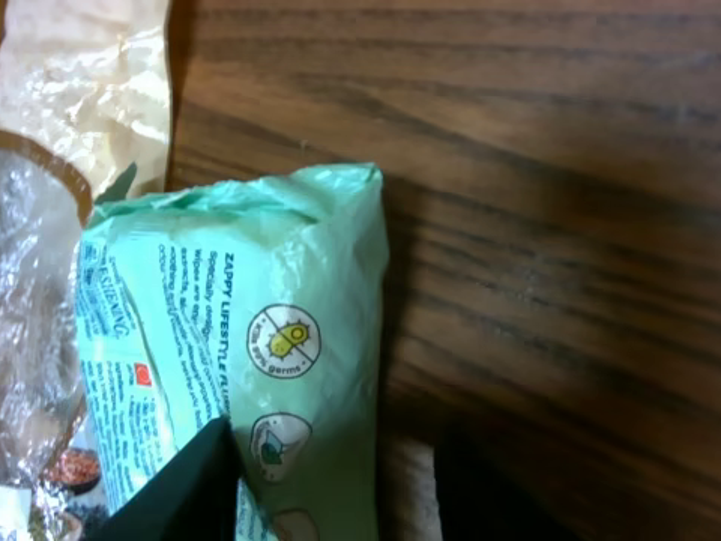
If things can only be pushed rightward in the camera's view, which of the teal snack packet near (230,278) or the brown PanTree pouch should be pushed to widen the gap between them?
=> The teal snack packet.
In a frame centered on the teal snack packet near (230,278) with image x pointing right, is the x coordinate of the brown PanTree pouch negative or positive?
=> Negative.
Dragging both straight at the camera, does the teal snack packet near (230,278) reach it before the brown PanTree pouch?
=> Yes.
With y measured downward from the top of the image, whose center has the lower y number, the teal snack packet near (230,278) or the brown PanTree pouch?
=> The brown PanTree pouch.
